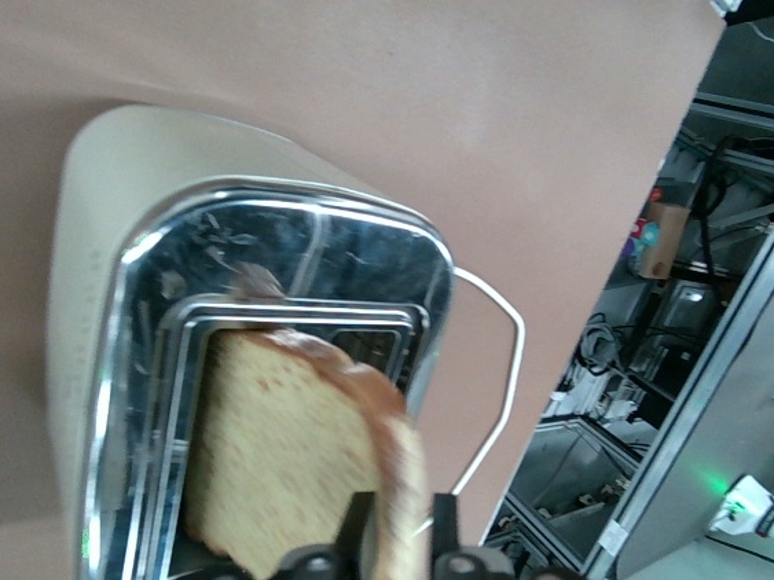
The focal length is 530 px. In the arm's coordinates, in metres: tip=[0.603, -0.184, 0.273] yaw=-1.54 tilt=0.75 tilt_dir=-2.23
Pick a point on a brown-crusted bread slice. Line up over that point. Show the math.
Brown-crusted bread slice: pixel (296, 461)
Going straight down, the gripper lands at: (408, 525)
Offset right in the picture ≈ -0.016 m
Offset up in the picture ≈ -0.003 m
Picture right, in the arm's axes = (cos(yaw), sin(yaw)) = (cos(-1.54), sin(-1.54)) = (0.031, -1.000)
Picture up, in the arm's axes = (-sin(yaw), cos(yaw)) = (1.000, 0.031)
Move = offset right × picture right + offset up × picture up = -0.016 × (0.031, -1.000) + (-0.003) × (1.000, 0.031) = (-0.003, 0.016) m
New position = tip + move = (0.603, -0.184) + (-0.003, 0.016) = (0.600, -0.168) m
Distance to move = √((-0.003)² + 0.016²) = 0.016 m
Lined up already (within 0.02 m)? 0.016 < 0.02, so yes
